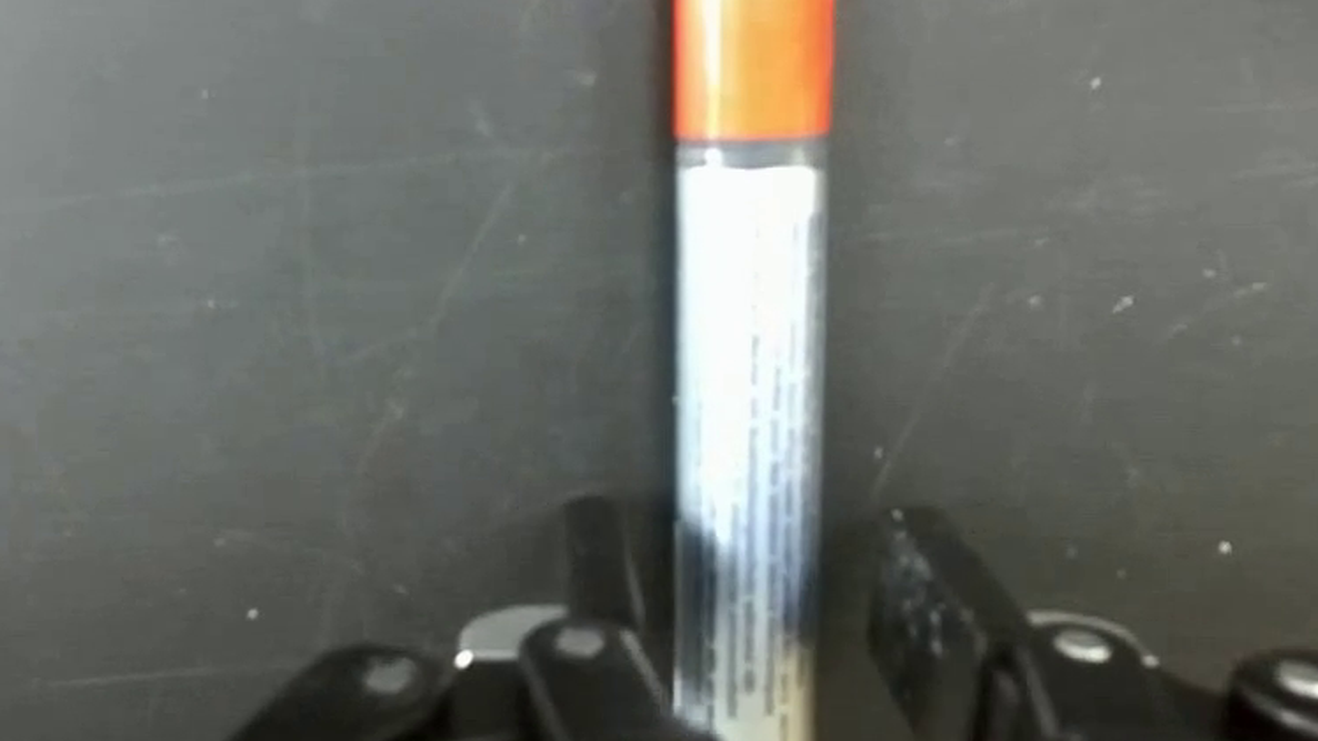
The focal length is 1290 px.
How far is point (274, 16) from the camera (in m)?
0.158
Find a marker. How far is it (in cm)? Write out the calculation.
Position in the image: (747, 332)
Opposite edges: (674, 317), (824, 319)
Size in the image = sqrt((824 - 674)^2 + (319 - 317)^2) = 150 px
Actual size: about 1.8 cm
Distance from the camera = focal length * actual size / size in the image = 1290 * 1.8 / 150 = 15.5 cm
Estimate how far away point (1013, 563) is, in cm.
18.2
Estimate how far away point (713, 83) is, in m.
0.148
